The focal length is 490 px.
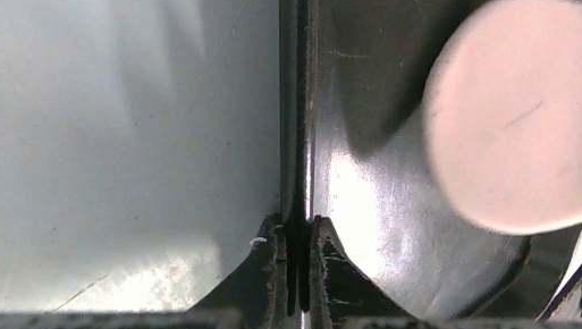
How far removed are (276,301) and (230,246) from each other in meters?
0.062

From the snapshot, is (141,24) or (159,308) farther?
(159,308)

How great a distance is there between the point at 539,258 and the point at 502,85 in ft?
0.668

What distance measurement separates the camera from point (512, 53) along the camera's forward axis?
167 mm

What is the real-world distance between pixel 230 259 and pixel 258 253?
3.6 cm

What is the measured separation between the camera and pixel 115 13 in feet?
0.326

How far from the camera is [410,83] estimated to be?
170mm

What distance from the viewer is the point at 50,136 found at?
100 mm

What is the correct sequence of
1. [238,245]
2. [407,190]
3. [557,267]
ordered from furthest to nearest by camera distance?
[557,267]
[407,190]
[238,245]

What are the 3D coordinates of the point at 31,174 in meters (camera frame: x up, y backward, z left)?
(-0.002, -0.100, 0.052)

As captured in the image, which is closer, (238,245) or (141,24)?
(141,24)

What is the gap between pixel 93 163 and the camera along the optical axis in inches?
4.24

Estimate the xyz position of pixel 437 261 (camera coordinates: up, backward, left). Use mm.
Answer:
(-48, -237, -72)

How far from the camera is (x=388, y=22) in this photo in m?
0.151

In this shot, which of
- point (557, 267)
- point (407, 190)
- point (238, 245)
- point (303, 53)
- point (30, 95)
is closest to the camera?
point (30, 95)

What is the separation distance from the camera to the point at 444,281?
9.92 inches

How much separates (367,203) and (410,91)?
43mm

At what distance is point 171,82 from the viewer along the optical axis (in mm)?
113

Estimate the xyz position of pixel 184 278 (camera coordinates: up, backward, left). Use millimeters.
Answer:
(-32, -137, 30)

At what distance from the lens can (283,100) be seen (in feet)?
0.437

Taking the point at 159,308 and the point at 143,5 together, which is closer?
the point at 143,5

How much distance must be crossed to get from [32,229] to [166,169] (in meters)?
0.031

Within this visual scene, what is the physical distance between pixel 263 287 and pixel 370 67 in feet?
0.287
